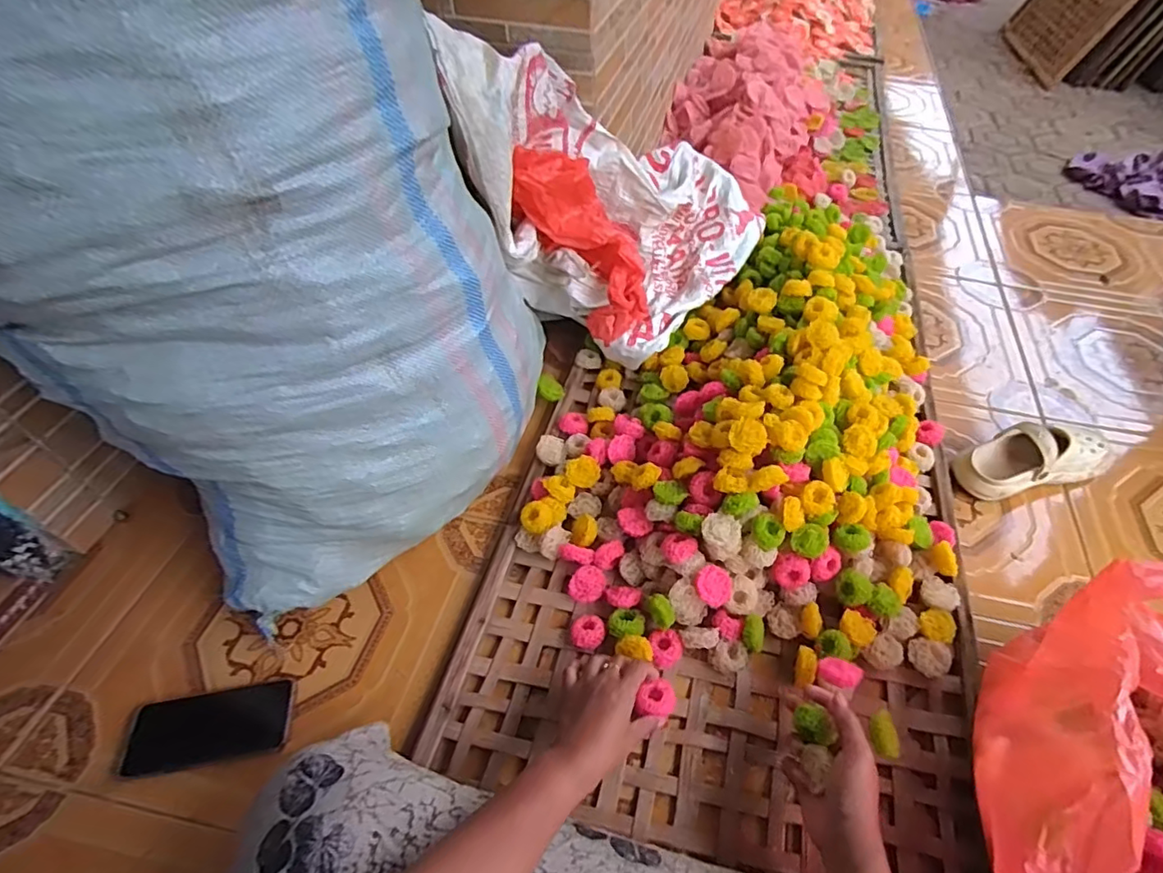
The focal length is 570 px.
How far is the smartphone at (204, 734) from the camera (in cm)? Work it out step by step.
Edges: (123, 746), (291, 714)
True size across the line of sight: about 18.0 cm
Apparent size = sqrt((291 - 123)^2 + (746 - 714)^2) = 171 px
Depth = focal length * true size / apparent size = 570 * 18.0 / 171 = 60.0 cm
